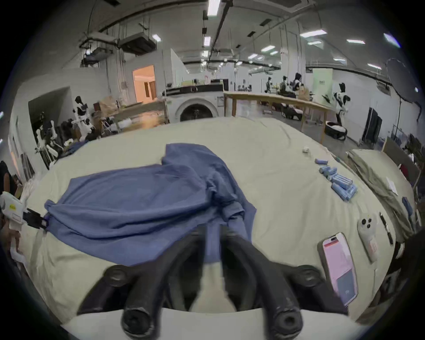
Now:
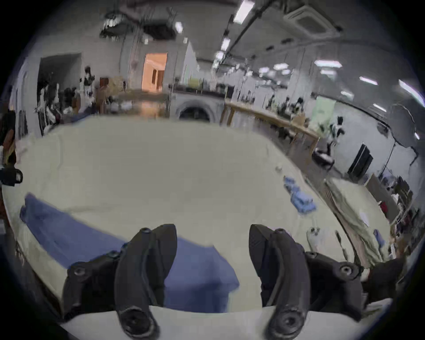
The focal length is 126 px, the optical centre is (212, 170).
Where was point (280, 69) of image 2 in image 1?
[268, 51]
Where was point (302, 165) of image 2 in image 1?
[317, 142]
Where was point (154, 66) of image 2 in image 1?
[144, 80]
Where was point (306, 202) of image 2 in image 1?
[347, 186]
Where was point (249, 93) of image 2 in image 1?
[244, 82]
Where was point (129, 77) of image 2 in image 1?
[122, 96]
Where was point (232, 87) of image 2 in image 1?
[226, 80]
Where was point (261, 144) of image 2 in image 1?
[277, 128]
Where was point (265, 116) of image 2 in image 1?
[269, 97]
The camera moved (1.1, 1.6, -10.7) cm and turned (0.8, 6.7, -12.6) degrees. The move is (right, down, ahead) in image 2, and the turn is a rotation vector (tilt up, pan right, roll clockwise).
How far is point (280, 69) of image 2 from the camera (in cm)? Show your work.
Same point in image 1: (268, 51)
Lens distortion: too large to triangulate
Depth by eye ≈ 500.7 cm
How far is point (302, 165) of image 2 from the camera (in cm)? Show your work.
Same point in image 1: (317, 142)
Lens distortion: too large to triangulate
Depth by eye ≈ 224.4 cm
